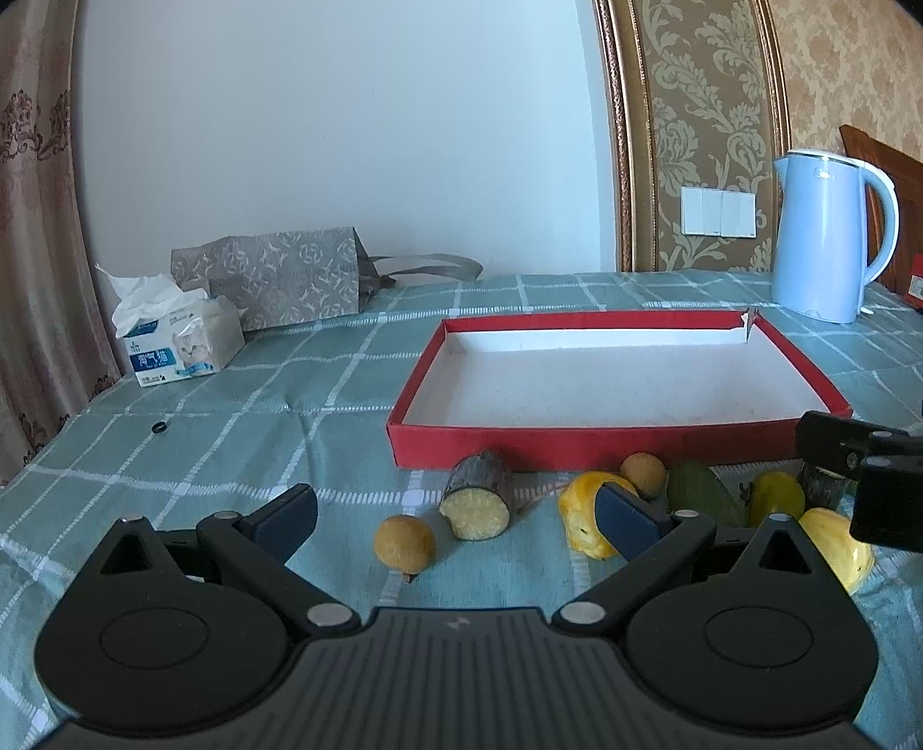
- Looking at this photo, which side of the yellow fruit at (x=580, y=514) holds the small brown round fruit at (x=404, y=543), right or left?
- left
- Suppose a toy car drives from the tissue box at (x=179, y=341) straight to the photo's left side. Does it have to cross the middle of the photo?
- no
